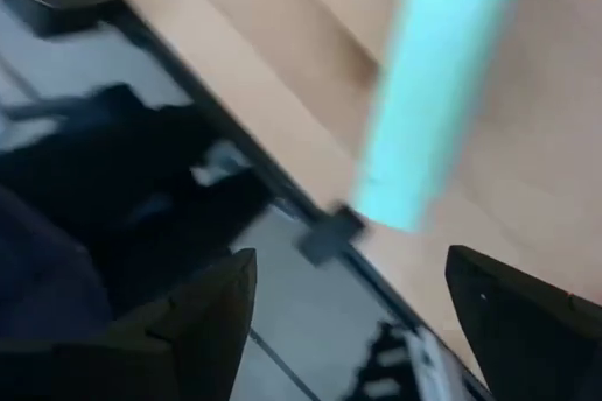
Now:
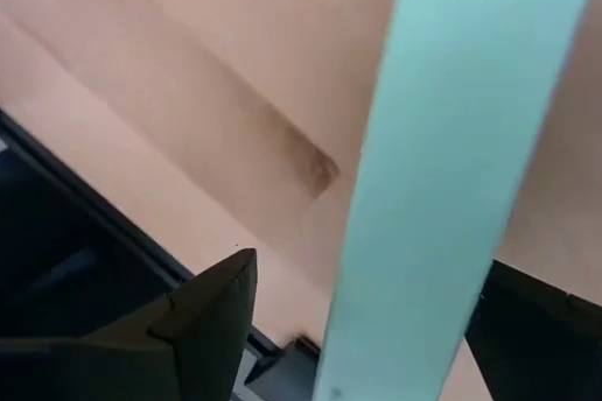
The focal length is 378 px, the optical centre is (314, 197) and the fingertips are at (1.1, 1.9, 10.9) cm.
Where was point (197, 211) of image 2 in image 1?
[283, 106]
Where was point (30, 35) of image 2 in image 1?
out of view
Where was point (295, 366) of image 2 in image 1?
[339, 232]
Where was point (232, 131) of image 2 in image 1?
[314, 46]
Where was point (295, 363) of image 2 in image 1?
[339, 228]
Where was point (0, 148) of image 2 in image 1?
[144, 58]
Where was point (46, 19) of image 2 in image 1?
out of view
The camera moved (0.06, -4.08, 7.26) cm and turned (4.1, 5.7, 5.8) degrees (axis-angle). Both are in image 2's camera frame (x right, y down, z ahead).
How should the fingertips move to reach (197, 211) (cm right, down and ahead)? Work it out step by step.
Match in image 1: (283, 106)
Lens distortion: small
With the camera's turn undone = (283, 106) rotated by (-4.1, -5.7, -5.8) degrees = (238, 139)
Parallax in y = 139 - 211 = -72 px
Pixels from centre = 139 - 197 = -58 px
Depth = (focal length × move down - pixels from centre × move ahead) / parallax = (378 × (-4.08) - (-58) × 7.26) / (-72) = (-1542.24 - (-421.08)) / (-72) = -1121.16 / (-72) = 15.6 cm
Right of the camera = (x - centre x) × depth / focal length = (197 - 314) × 15.6 / 378 = -4.8 cm
Down from the camera = (y - centre y) × depth / focal length = (211 - 197) × 15.6 / 378 = 0.6 cm
From the fingertips = (right, down, depth) - fingertips = (-4.8, 0.6, 15.6) - (1.1, 1.9, 10.9) = (-5.9, -1.3, 4.7) cm
Is that point where the fingertips would close? no
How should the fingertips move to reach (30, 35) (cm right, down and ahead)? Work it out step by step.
Match in image 1: out of view, so can't triangulate
Depth ≈ 13.8 cm
Right of the camera ≈ -10.5 cm
Down from the camera ≈ -6.0 cm
From the fingertips = (right, down, depth) - fingertips = (-10.5, -6.0, 13.8) - (1.1, 1.9, 10.9) = (-11.6, -7.9, 2.9) cm
Is that point where the fingertips would close? no
